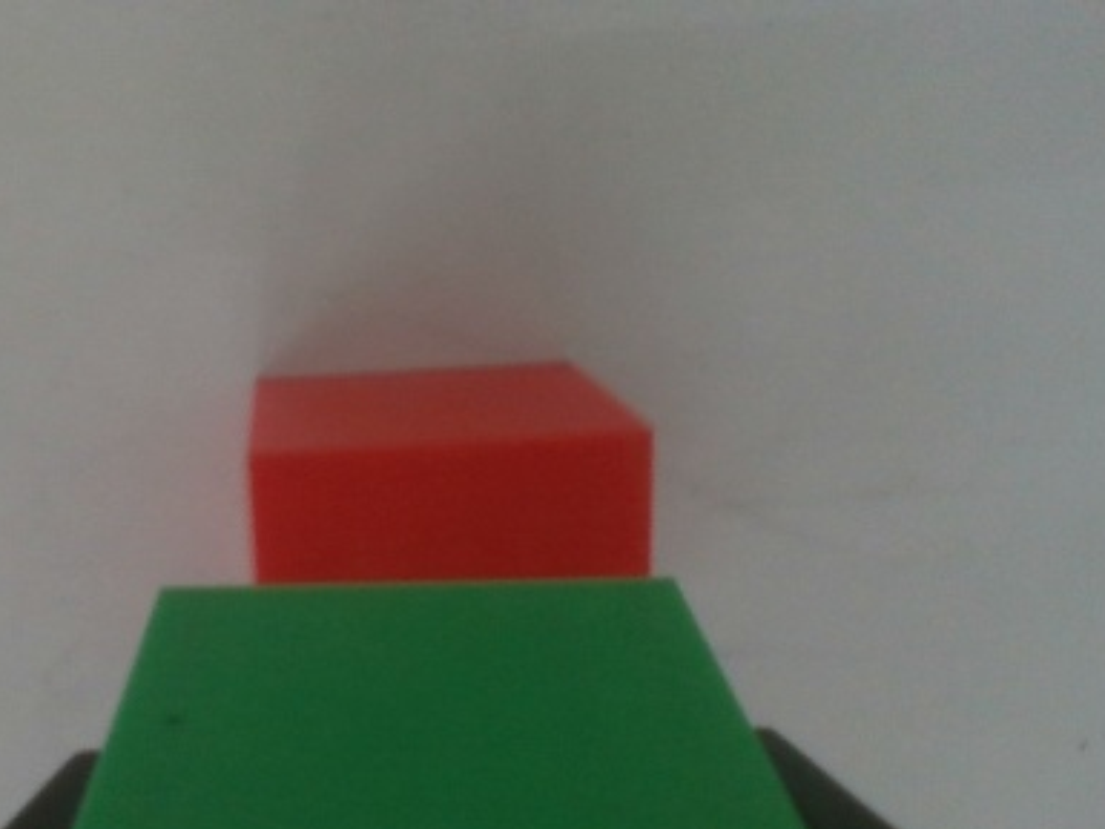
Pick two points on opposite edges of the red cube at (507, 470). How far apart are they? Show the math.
Actual size: about 5.3 cm
Edges: (247, 476), (652, 468)
Size in pixels = sqrt((652 - 247)^2 + (476 - 468)^2) = 405 px
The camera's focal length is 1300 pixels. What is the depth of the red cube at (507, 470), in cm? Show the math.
Distance from the camera = focal length * actual size / size in pixels = 1300 * 5.3 / 405 = 17.0 cm
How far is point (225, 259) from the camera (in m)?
0.196
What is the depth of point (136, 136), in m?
0.190
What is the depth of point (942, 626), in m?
0.222
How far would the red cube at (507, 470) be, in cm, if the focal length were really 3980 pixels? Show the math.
Distance from the camera = focal length * actual size / size in pixels = 3980 * 5.3 / 405 = 52.1 cm
